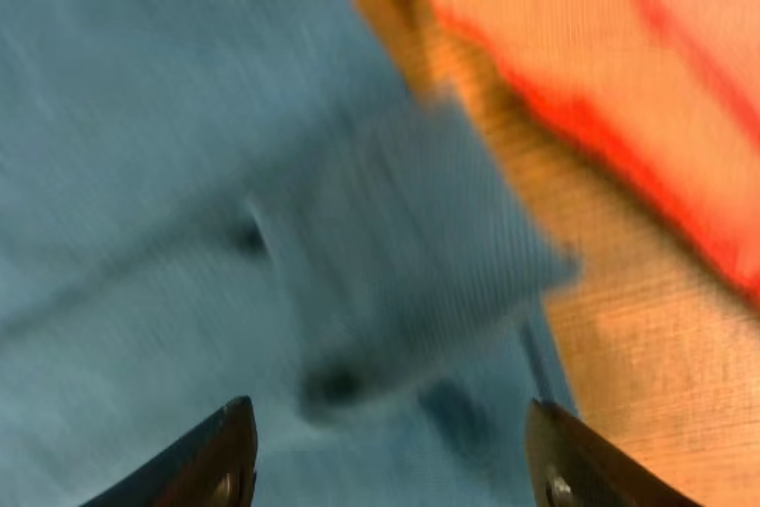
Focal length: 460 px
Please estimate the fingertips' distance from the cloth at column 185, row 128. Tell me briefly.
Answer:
10.0 cm.
